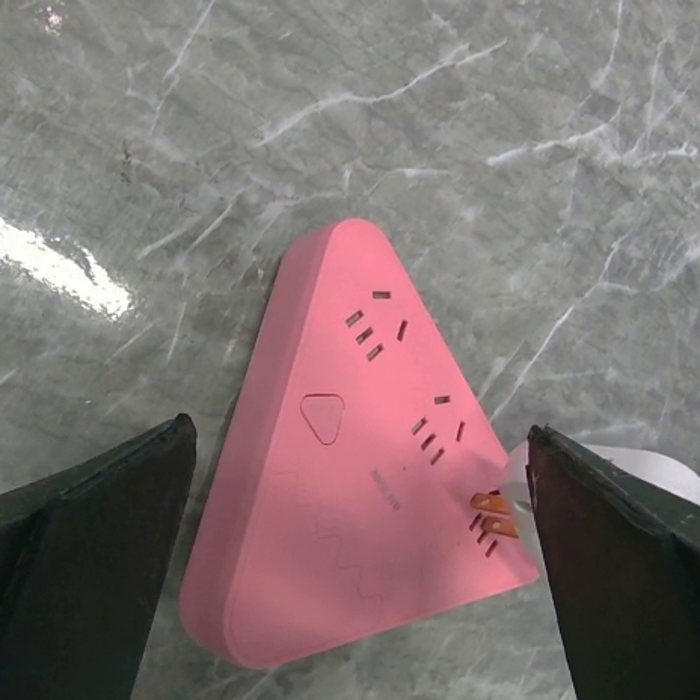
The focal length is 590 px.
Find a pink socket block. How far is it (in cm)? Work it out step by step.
Position in the image: (335, 539)
Edges: (268, 304), (376, 633)
Span in the image = √((376 - 268)² + (633 - 304)²) = 346 px
Actual span ≈ 10.7 cm
Distance = focal length · actual span / span in the image = 590 · 10.7 / 346 = 18.2 cm
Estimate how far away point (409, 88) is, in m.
0.235
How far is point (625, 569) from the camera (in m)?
0.088
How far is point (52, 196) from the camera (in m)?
0.173
